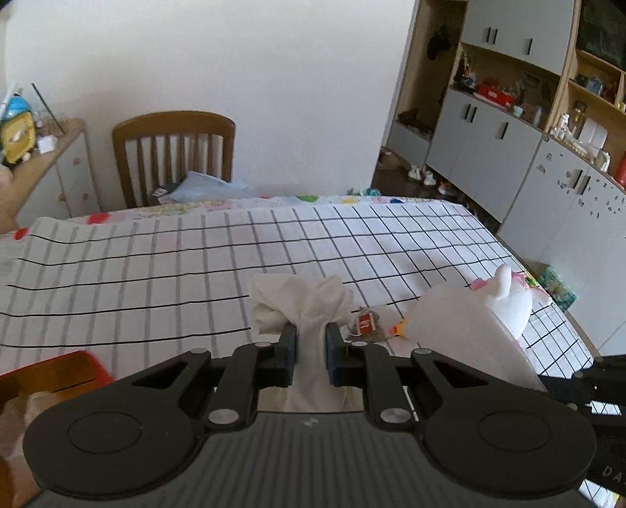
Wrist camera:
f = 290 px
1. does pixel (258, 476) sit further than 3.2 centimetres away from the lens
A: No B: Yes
B
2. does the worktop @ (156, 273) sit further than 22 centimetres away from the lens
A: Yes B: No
A
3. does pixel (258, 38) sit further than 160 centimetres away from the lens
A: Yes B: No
B
